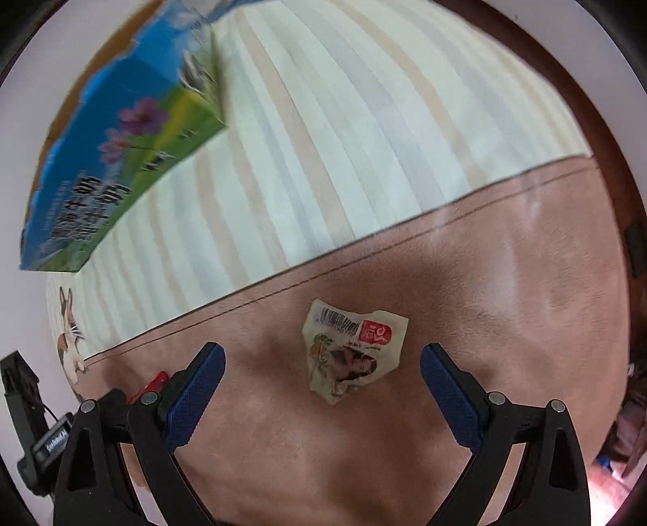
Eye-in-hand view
Looking at point (x=176, y=257) and point (x=306, y=216), the camera sits closer to point (x=306, y=216).
As for point (x=373, y=305) and point (x=205, y=331), the farther away is point (x=205, y=331).
Depth-wise, of point (x=481, y=340) and point (x=384, y=466), the nearer is point (x=481, y=340).
Judging by eye, point (x=248, y=441) is 0.189 metres from the camera.
